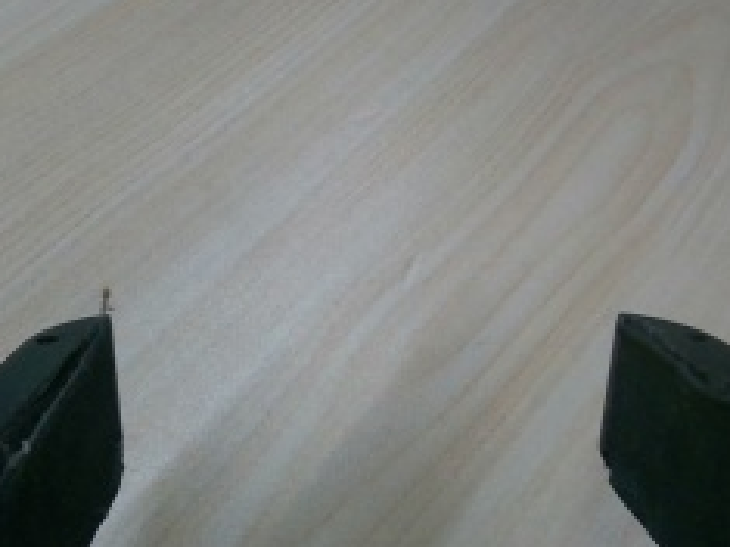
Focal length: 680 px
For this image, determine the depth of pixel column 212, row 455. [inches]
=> 4.9 inches
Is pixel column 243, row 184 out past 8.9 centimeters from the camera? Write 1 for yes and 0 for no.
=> 1
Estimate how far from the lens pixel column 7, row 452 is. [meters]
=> 0.061 meters
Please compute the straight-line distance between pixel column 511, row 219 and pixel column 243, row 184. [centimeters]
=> 6.3 centimeters
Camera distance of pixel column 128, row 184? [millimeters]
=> 151 millimeters
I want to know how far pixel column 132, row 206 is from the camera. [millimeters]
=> 149 millimeters
